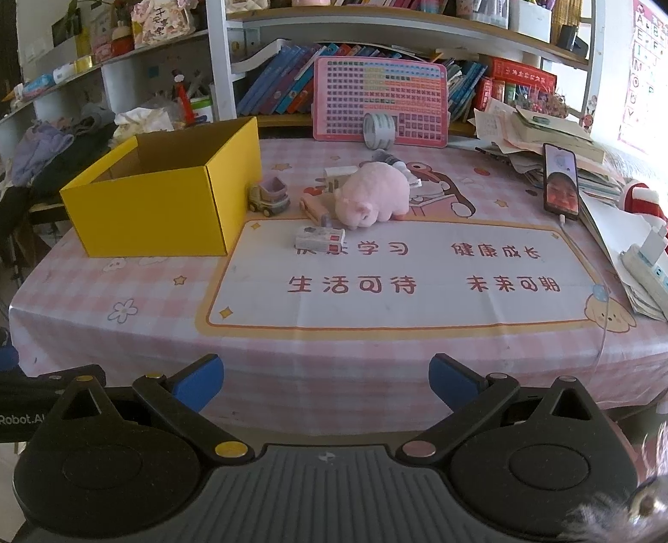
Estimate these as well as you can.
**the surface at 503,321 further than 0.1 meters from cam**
yep

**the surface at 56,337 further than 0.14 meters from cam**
yep

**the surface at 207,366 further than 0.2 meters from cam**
nope

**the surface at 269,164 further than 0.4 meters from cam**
yep

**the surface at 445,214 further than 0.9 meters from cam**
nope

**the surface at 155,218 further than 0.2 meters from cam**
yep

